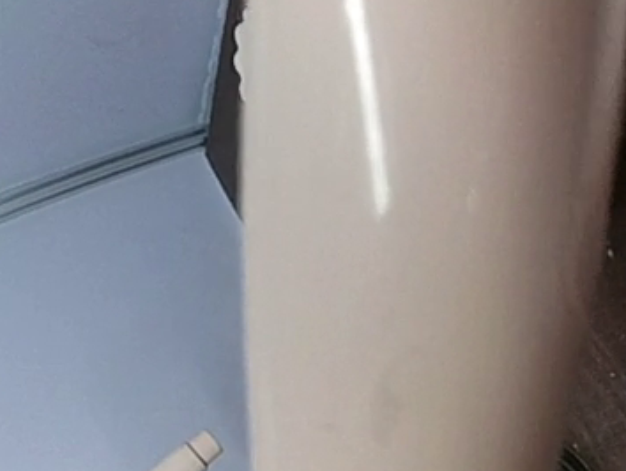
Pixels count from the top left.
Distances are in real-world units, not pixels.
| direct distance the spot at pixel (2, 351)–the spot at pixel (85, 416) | 0.151 metres |
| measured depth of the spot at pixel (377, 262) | 0.043 metres |
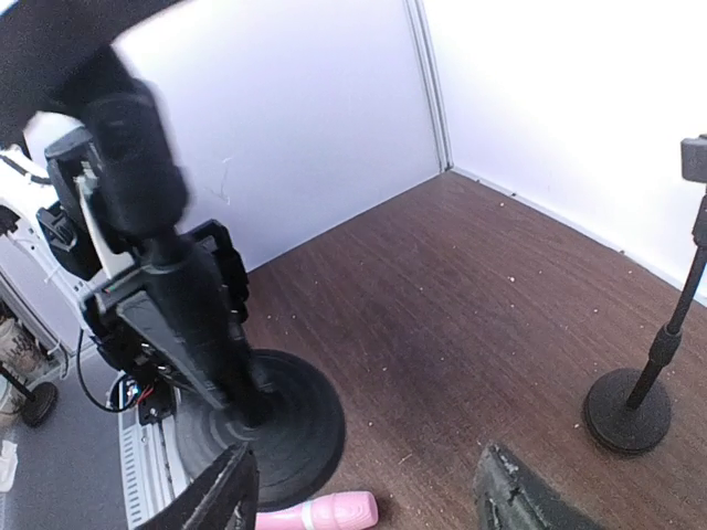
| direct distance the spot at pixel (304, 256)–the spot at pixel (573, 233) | 0.501 metres |
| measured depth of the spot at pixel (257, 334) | 0.585 metres |
